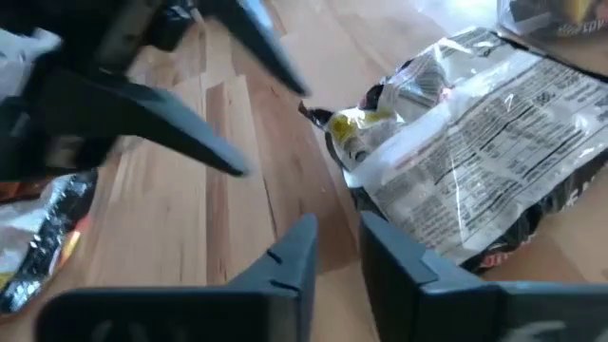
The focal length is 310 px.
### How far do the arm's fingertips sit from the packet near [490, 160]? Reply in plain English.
Straight-line range from the fingertips to the packet near [490, 160]: 7.8 centimetres.

